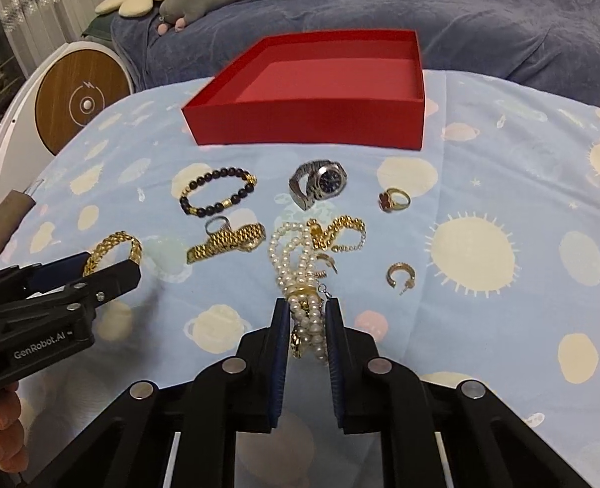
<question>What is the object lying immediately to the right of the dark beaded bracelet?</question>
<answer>A wristwatch</answer>
<question>Order the link watch near x=226, y=243 and the cloth-covered table near x=529, y=327 by distance to the camera: which is closest?</question>
<answer>the cloth-covered table</answer>
<question>From where this photo was taken, how far away is the box near x=306, y=102?</question>
<answer>24.8 centimeters</answer>
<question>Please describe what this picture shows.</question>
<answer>Robotic grippers are positioned over assorted jewellery spread on a patterned cloth, with an open box standing behind it.</answer>
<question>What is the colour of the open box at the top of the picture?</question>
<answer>The open box is red.</answer>
